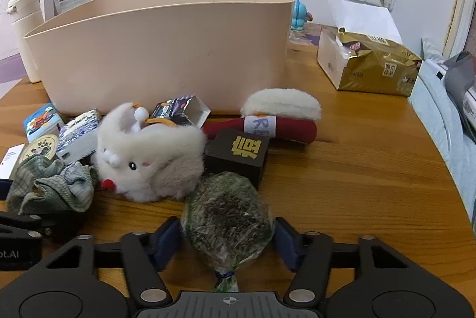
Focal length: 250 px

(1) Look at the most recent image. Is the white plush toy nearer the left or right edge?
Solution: Left
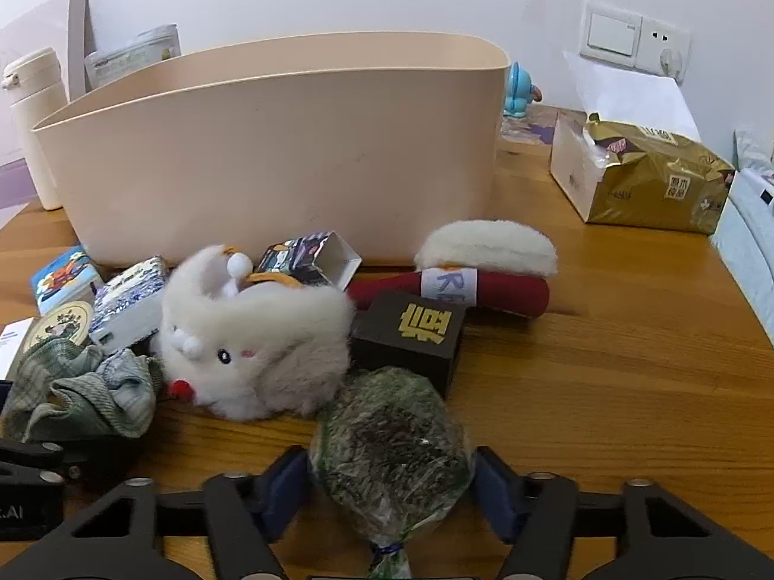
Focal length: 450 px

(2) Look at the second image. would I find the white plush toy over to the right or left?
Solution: Left
